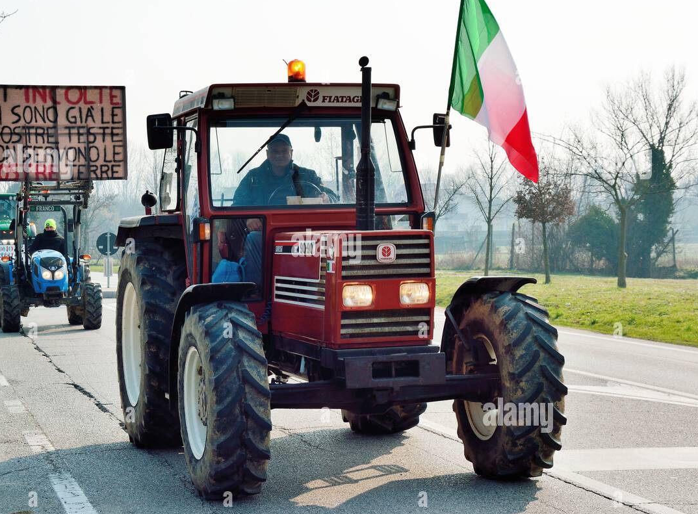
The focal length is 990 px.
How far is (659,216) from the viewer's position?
45701 mm

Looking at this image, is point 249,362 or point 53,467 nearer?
point 249,362

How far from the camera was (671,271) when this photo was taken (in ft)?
146

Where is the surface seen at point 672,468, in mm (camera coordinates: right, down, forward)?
(2336, 1523, 7133)

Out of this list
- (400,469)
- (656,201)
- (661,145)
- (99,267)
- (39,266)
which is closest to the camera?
(400,469)

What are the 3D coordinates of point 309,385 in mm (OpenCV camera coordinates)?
(-250, 800, 6141)

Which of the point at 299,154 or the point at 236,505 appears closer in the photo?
the point at 236,505

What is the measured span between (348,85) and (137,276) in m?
2.30

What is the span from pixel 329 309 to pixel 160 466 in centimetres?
208

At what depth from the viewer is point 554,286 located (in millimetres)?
32559

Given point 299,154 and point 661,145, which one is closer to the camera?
point 299,154

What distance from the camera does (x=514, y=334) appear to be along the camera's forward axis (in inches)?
250

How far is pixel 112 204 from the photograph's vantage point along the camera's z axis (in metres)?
66.5

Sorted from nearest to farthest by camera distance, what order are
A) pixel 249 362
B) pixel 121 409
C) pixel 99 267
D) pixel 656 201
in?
pixel 249 362, pixel 121 409, pixel 656 201, pixel 99 267

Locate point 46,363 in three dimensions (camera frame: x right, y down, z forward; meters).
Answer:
(-4.21, 1.48, 13.58)

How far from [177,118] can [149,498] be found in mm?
3102

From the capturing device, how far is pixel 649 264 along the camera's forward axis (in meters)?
45.7

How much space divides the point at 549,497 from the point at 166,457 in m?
3.01

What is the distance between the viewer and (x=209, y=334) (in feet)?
19.6

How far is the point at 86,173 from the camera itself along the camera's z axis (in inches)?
773

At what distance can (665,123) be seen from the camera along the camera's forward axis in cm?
3749

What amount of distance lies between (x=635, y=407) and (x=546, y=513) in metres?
4.41

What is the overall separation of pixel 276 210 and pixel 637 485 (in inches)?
121
